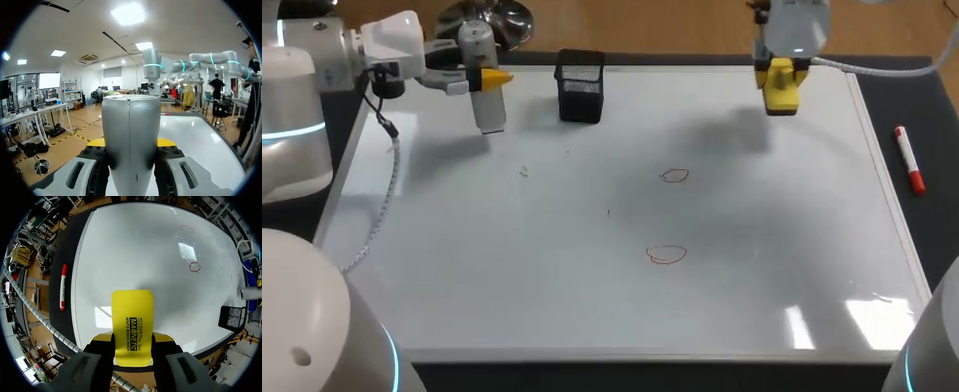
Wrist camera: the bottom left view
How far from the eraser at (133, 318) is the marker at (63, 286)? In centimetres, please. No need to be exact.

24

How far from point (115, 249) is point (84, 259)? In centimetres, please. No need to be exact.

9

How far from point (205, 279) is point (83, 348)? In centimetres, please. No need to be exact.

42

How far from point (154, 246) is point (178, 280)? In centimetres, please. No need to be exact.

11

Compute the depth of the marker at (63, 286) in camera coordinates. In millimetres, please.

197

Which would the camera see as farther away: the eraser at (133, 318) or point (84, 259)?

point (84, 259)

